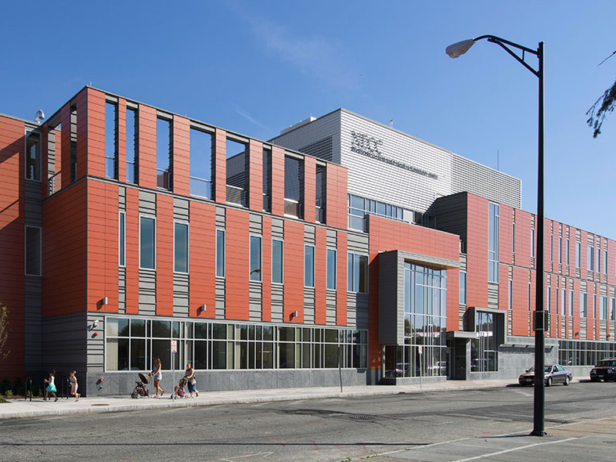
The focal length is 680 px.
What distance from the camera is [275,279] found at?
3640 cm

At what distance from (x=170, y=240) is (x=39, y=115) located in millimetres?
9638

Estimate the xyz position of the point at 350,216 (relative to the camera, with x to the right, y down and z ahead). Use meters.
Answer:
(2.59, -0.89, 42.31)

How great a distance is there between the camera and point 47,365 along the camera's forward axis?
30875 millimetres

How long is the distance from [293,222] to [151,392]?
1242 centimetres

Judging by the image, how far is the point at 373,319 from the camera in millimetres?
41584

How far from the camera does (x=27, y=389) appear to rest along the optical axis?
95.8 feet

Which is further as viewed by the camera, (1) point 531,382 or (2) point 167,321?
(1) point 531,382

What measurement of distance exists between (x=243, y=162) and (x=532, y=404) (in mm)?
30847

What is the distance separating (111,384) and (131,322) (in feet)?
9.18

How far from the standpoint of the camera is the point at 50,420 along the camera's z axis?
1986cm

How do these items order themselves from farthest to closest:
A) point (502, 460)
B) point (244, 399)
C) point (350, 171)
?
1. point (350, 171)
2. point (244, 399)
3. point (502, 460)

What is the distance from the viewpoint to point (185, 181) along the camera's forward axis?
107 ft

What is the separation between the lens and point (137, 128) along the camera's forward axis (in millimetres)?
30804

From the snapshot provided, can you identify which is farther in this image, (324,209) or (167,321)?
(324,209)

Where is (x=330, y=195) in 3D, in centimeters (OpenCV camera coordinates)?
(131, -207, 3991)

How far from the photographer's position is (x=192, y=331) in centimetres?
3198

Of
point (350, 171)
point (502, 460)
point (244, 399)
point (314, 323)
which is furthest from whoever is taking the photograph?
point (350, 171)

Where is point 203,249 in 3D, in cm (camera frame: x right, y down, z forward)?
(-501, 88, 3275)

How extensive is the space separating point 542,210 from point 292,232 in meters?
22.2

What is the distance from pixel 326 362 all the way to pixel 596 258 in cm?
3932

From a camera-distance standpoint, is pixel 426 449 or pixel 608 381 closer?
pixel 426 449

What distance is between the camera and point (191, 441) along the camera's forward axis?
14.8 m
